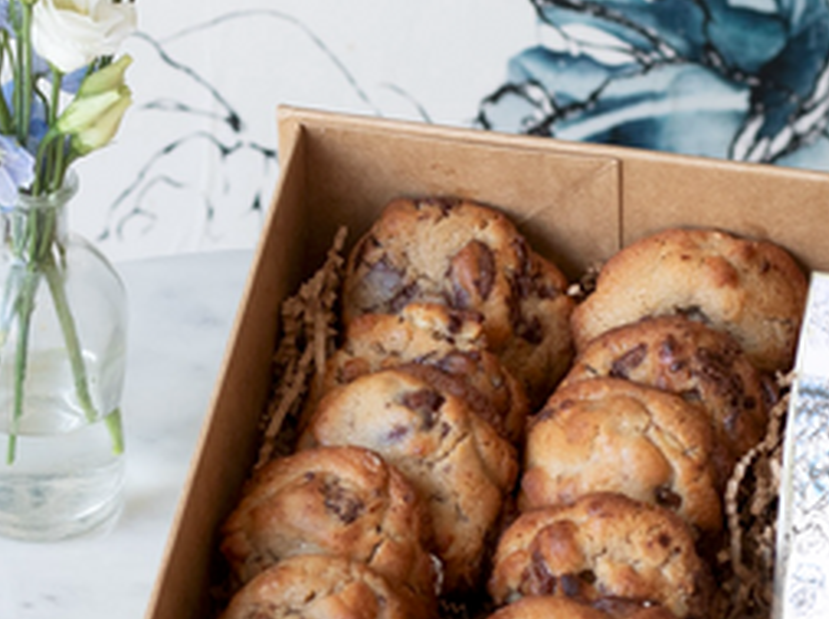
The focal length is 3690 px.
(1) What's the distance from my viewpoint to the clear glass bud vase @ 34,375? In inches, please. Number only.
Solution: 53.6
